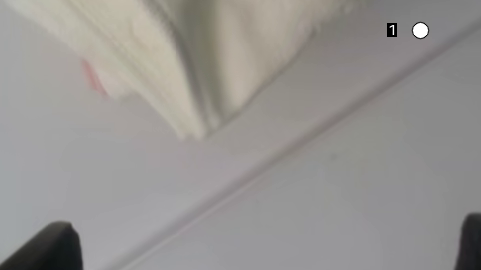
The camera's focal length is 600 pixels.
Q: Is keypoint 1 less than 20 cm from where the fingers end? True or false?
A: false
